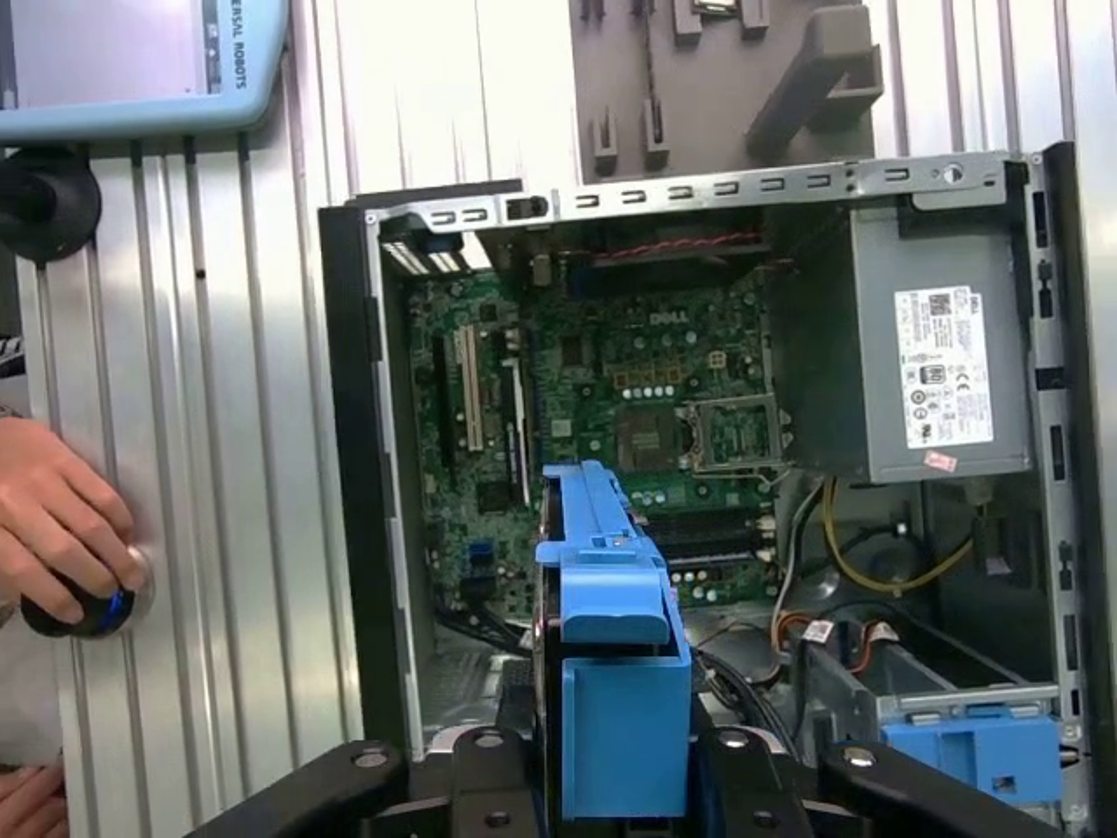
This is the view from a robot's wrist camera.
Prompt: The grey power-supply box at (897,327): how wide? Give it in cm.
Response: About 14.9 cm across.

Prompt: Which has the lower depth value, the motherboard at (568,367) or the grey power-supply box at (897,327)?
Response: The grey power-supply box is closest.

